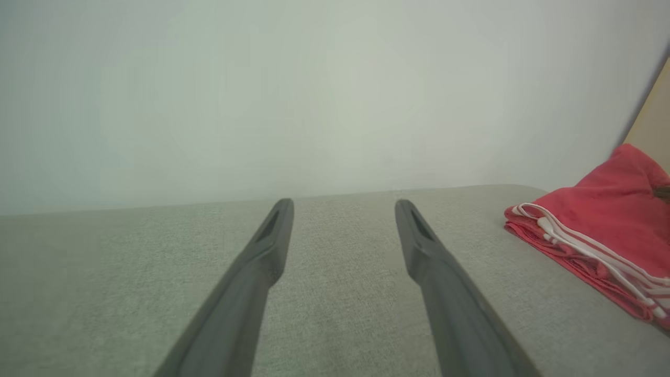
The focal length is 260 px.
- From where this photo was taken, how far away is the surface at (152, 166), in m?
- 0.409 m.
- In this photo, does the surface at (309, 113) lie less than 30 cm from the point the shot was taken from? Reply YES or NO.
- NO.
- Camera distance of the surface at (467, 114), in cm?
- 60.6 cm.
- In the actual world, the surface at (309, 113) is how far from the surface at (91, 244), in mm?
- 365 mm.
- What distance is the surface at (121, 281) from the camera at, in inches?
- 6.6 in.
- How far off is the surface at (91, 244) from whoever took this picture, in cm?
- 19.9 cm.
